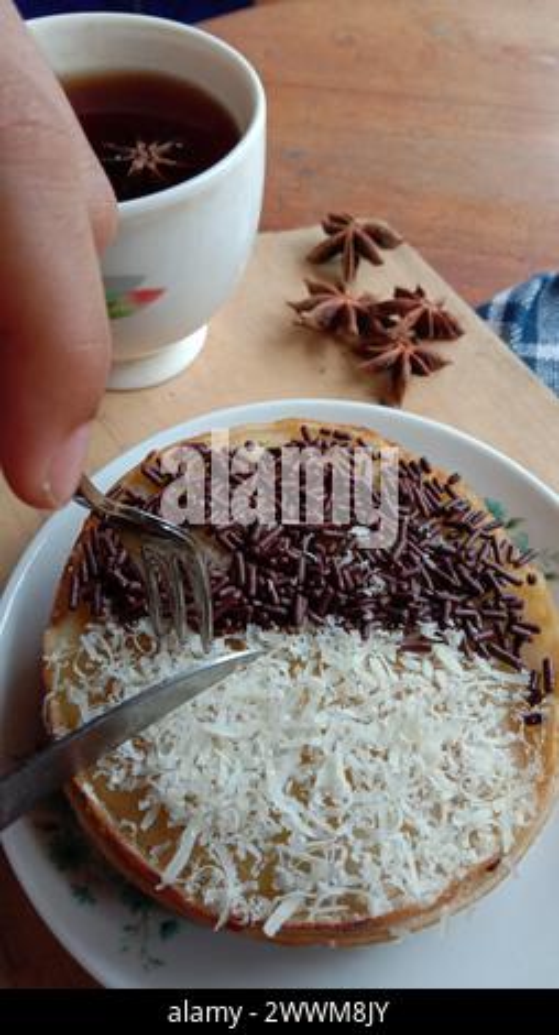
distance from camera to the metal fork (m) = 0.449
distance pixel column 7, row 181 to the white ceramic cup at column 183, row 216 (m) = 0.136
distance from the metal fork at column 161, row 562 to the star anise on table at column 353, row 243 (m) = 0.182
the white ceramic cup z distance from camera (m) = 0.489
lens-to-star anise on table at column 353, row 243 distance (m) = 0.591
